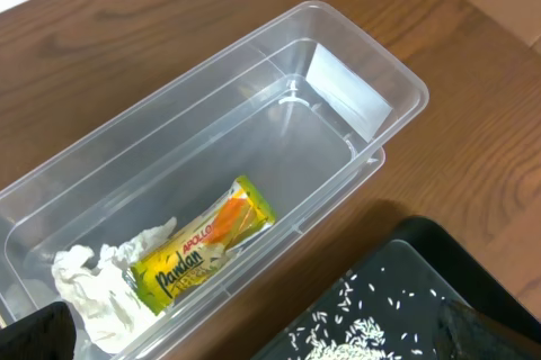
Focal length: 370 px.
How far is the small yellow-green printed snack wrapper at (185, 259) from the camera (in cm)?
30.8
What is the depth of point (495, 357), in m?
0.07
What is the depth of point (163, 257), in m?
0.29
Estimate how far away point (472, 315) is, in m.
0.09
